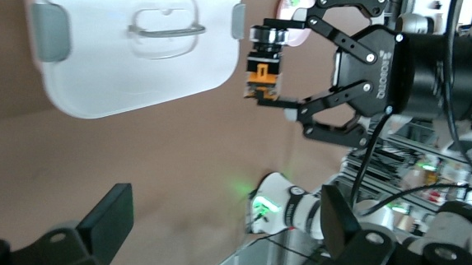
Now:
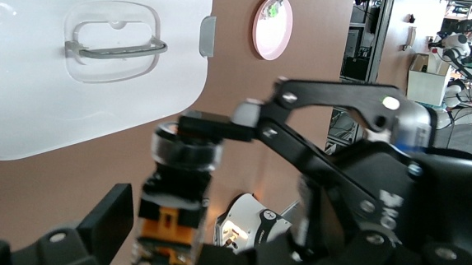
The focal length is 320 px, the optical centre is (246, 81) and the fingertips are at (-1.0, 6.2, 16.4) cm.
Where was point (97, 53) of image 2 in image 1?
[152, 33]
